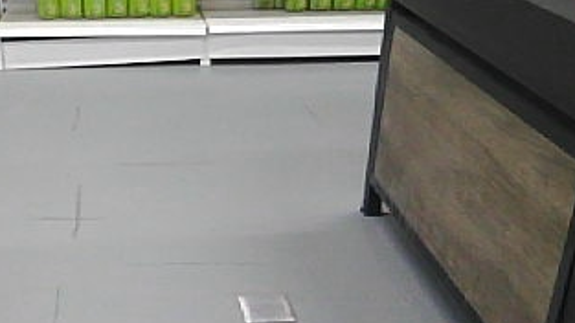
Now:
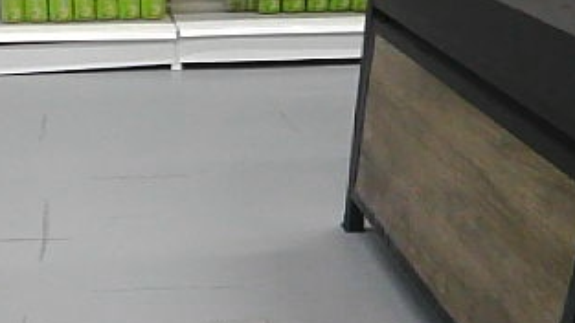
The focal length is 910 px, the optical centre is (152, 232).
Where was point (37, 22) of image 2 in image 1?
[72, 18]
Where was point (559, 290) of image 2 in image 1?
[554, 256]
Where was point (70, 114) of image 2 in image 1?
[103, 105]
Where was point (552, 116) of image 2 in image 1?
[547, 94]
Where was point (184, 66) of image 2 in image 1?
[213, 62]
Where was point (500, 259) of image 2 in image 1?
[503, 231]
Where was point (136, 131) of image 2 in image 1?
[166, 121]
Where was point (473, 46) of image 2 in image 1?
[479, 32]
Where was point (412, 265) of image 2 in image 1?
[425, 243]
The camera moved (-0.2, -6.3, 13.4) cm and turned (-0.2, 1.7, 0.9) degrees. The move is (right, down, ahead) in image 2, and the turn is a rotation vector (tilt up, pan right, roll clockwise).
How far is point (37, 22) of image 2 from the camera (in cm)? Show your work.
Same point in image 1: (72, 18)
Lens distortion: small
Without the rotation = (72, 18) rotated by (0.2, -1.7, -0.9) degrees = (41, 15)
Parallax in y = 15 − 22 = -7 px, too small to triangulate
Estimated depth ≈ 394.8 cm
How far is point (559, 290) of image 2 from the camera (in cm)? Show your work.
Same point in image 1: (554, 256)
Lens distortion: small
Without the rotation = (554, 256) rotated by (0.2, -1.7, -0.9) degrees = (522, 247)
Parallax in y = 247 − 290 = -43 px
Pixels from centre = 247 − 232 = 15 px
Depth = (focal length × move down − pixels from centre × move ahead) / parallax = (910 × (-6.3) − 15 × 13.4) / (-43) = (-5733 − 201) / (-43) = -5934 / (-43) = 138.0 cm
